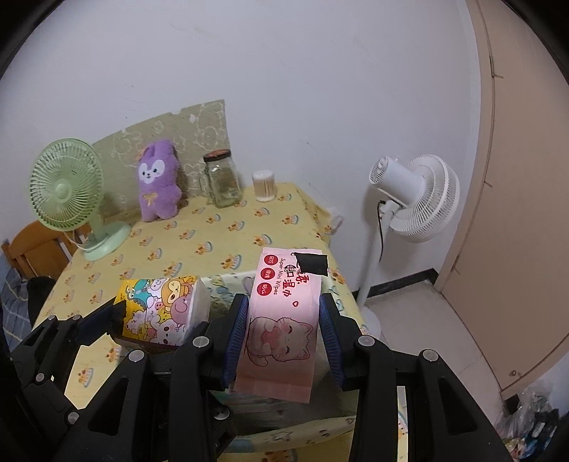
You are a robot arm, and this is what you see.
Q: More than 200cm between the camera and the point at (388, 323)? Answer in JSON.
A: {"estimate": false}
Q: Based on this photo, what's the distance between the point at (200, 118) and the point at (251, 87) in cm? Answer in JSON.
A: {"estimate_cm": 16.9}
Q: Judge whether the point at (200, 253) lies more than 26cm away from the camera. Answer in JSON.
A: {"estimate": true}
Q: Along the viewing direction, how far away is the point at (444, 309) in cm? Answer in JSON.
A: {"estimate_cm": 101.3}
Q: Could you estimate how far the point at (193, 341) is from the camera in cm? Answer in JSON.
A: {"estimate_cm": 7.4}
Q: Check if the point at (240, 338) is closer to camera than the point at (200, 118). Answer in JSON.
A: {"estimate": true}
Q: From where this photo was taken, how far away is the point at (251, 87) in cm? Answer in JSON.
A: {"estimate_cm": 49.2}
